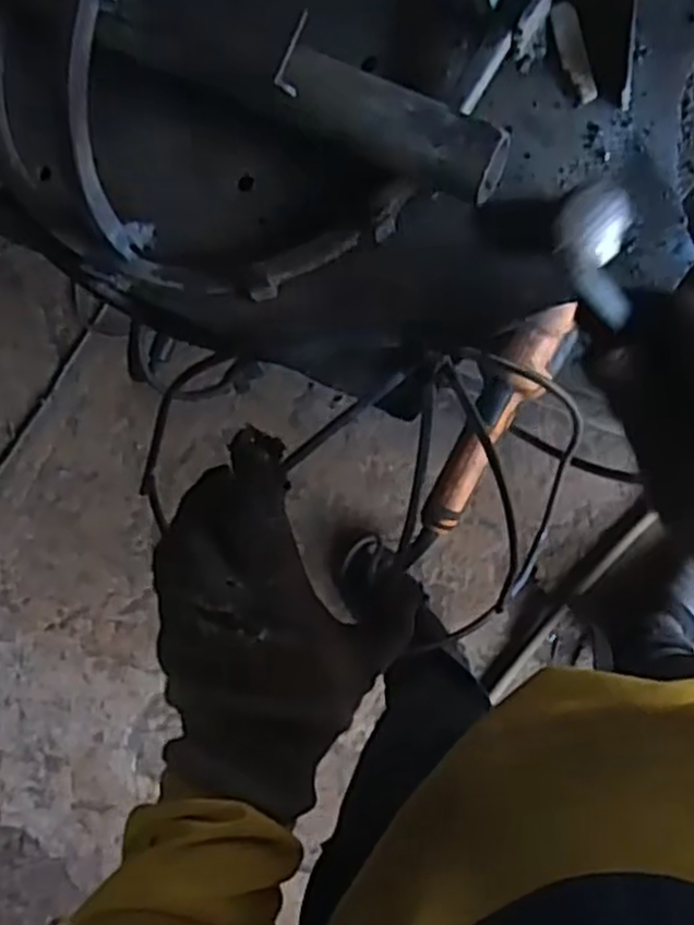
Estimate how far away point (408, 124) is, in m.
0.340
